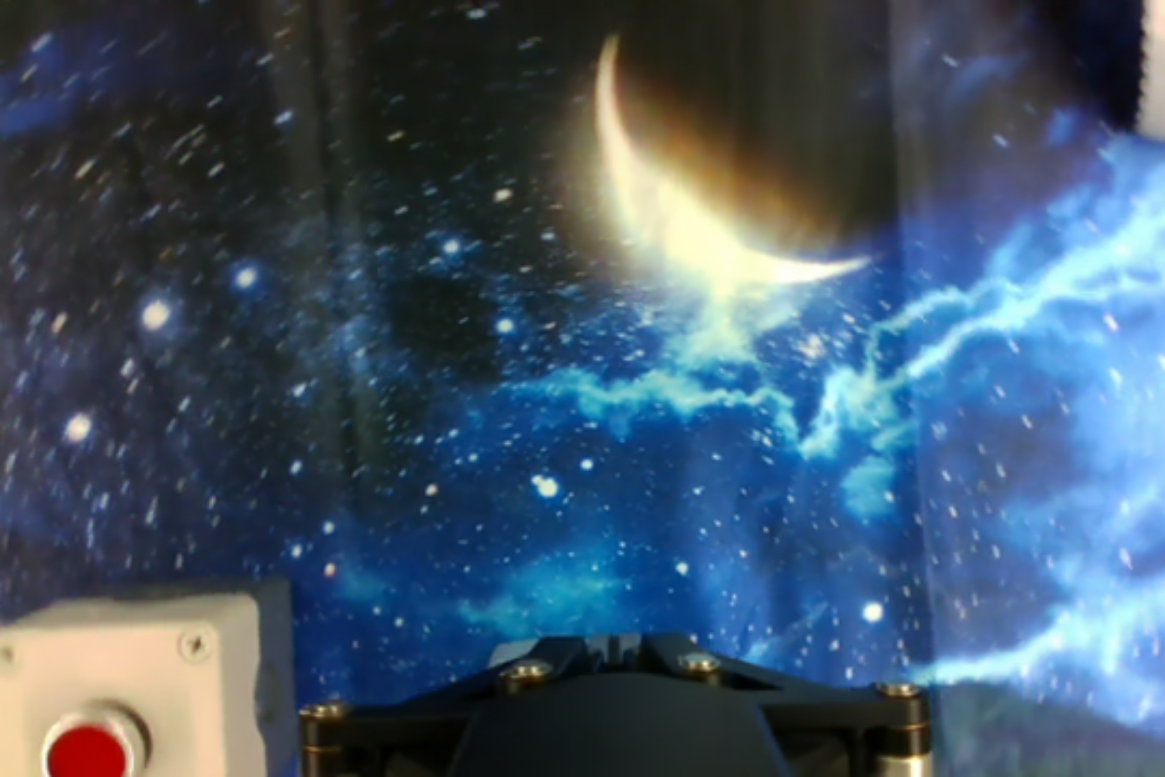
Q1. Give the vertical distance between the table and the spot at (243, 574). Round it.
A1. It's 0 cm up.

